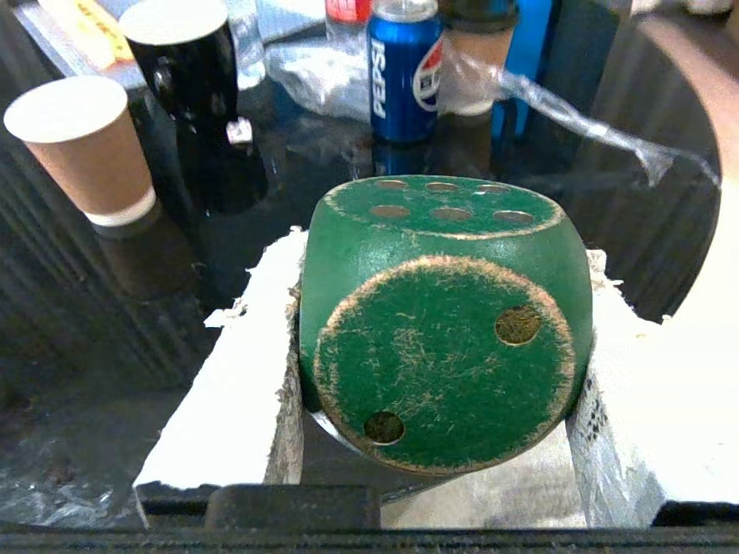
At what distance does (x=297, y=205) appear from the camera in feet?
1.417

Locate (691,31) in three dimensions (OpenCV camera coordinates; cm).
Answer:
(98.4, -74.9, 147.0)

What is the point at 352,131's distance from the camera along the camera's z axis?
0.495 metres

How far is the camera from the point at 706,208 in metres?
0.411

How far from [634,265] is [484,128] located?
202 mm

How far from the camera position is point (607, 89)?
53.4 cm

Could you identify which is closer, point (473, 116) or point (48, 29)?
point (473, 116)

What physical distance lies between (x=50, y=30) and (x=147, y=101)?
242mm

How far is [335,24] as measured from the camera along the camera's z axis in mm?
521

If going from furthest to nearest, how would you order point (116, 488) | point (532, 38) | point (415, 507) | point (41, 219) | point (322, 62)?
1. point (415, 507)
2. point (532, 38)
3. point (322, 62)
4. point (41, 219)
5. point (116, 488)

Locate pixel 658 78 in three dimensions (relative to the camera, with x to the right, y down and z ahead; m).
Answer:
(0.325, -0.224, 0.543)

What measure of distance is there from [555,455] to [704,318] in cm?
39.5

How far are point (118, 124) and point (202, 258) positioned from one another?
11.3 centimetres

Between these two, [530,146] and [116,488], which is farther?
[530,146]

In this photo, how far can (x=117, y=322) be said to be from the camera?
14.20 inches

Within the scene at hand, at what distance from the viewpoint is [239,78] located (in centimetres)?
54.2

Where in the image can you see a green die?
[443,322]

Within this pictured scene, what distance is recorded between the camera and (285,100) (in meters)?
0.533

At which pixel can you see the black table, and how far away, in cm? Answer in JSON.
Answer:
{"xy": [45, 385], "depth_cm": 33.0}
